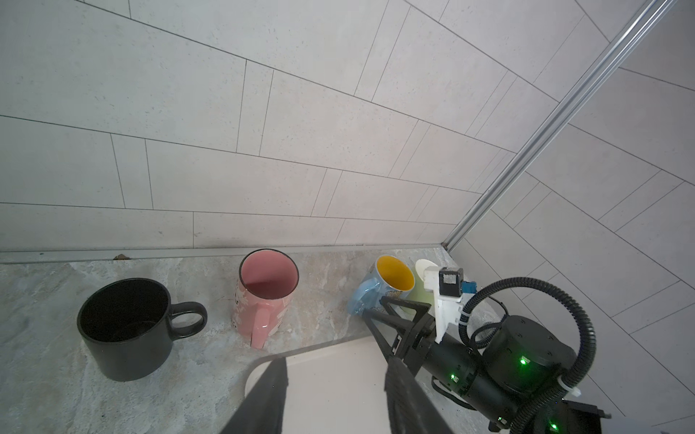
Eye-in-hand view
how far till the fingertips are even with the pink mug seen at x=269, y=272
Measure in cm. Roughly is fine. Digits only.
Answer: 26
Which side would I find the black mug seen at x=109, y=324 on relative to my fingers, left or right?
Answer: left
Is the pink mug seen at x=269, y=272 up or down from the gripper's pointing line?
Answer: down
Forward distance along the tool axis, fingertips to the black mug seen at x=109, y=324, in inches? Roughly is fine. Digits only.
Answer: 6
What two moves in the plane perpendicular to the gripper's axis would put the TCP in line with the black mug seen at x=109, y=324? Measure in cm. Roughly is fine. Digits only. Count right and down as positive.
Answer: (-29, 15)
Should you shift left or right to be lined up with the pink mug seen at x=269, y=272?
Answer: left
